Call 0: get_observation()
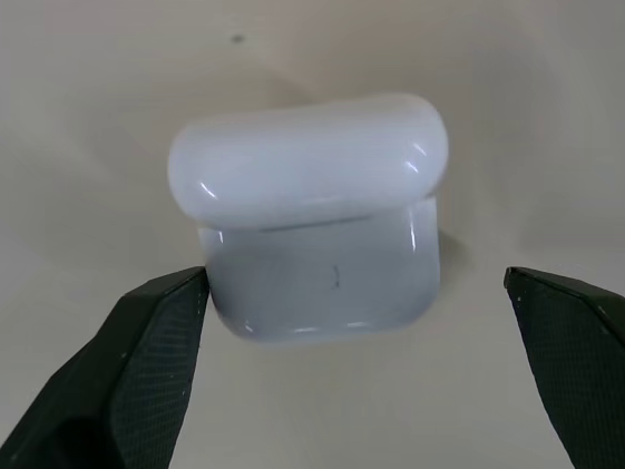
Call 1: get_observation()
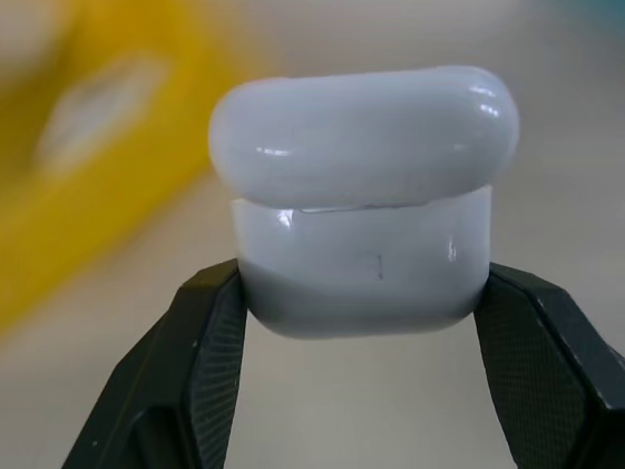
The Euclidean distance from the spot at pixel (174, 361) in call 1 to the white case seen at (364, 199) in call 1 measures 3.9 centimeters.
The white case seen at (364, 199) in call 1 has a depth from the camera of 7.4 centimeters.
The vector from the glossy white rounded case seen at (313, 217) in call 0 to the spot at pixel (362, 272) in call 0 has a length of 1.6 centimeters.
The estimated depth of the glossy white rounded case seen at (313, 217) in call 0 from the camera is 8.0 centimeters.
